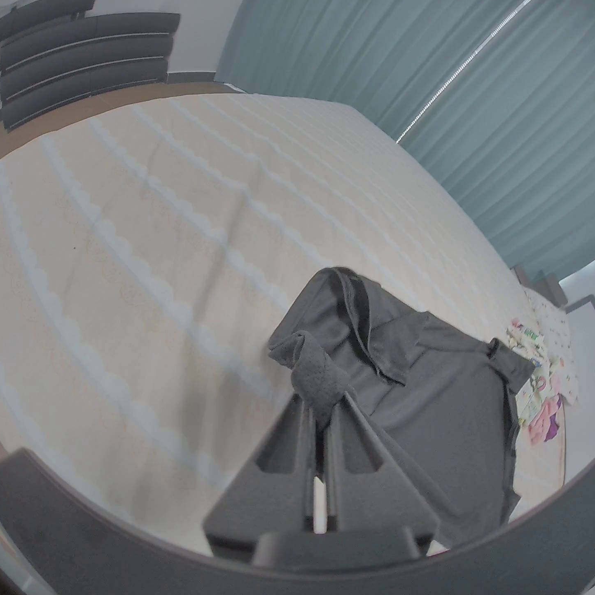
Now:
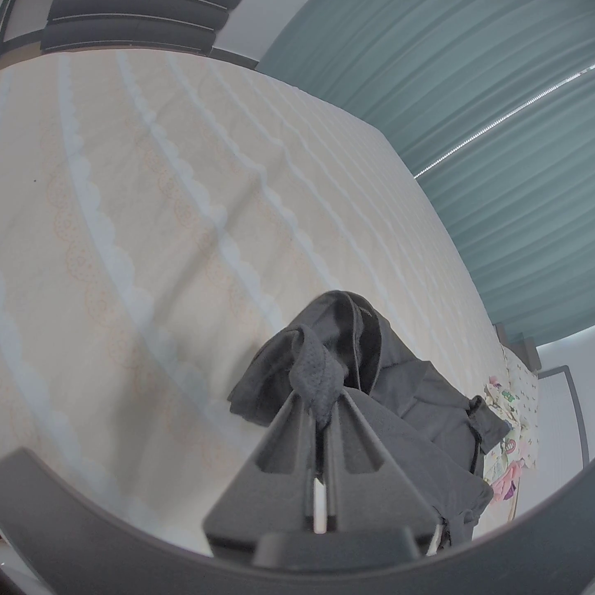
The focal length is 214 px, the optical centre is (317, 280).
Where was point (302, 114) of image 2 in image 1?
[268, 119]
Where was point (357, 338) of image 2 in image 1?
[350, 301]
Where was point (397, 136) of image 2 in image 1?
[370, 104]
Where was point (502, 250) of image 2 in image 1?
[502, 191]
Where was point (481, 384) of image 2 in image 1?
[501, 328]
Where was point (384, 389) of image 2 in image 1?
[385, 339]
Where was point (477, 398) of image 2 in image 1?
[495, 340]
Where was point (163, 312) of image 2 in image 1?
[199, 313]
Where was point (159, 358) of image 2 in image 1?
[204, 344]
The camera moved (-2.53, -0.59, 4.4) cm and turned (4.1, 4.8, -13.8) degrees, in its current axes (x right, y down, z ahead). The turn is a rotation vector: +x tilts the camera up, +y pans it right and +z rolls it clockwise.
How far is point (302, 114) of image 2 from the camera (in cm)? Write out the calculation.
In image 1: (268, 119)
Lens distortion: too large to triangulate
Estimated depth ≈ 36.4 cm
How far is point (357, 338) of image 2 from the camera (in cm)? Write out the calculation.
In image 1: (350, 301)
Lens distortion: small
Corrected for the turn = (350, 301) rotated by (-4.1, -4.8, 13.8) degrees = (324, 321)
Disparity in x = 324 − 357 = -33 px
Pixels from centre = 324 − 317 = 7 px
Depth = (focal length × move right − pixels from centre × move ahead) ÷ disparity = (214 × (-2.53) − 7 × 4.4) ÷ (-33) = (-541.42 − 30.8) ÷ (-33) = -572.22 ÷ (-33) = 17.3 cm
